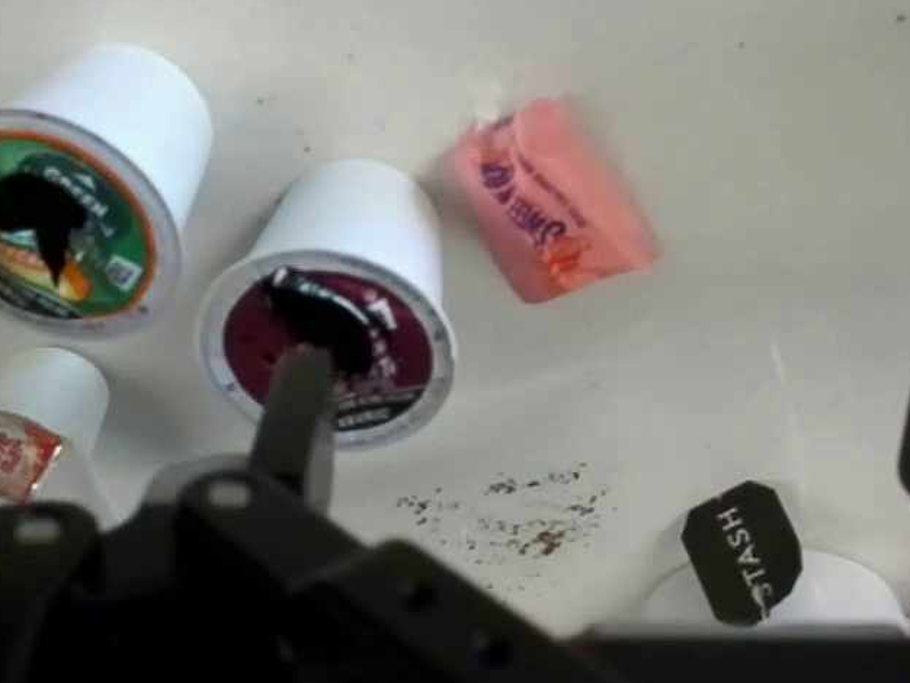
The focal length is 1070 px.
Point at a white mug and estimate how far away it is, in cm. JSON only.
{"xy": [845, 596], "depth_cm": 27.6}
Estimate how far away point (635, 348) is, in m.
0.251
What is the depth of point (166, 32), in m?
0.217
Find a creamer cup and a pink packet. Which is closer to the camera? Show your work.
Creamer cup: at (53, 395), depth ≈ 25.7 cm
Pink packet: at (554, 199), depth ≈ 22.1 cm
Compare the depths: 22.1 < 25.7
Answer: pink packet
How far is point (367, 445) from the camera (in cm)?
21.7
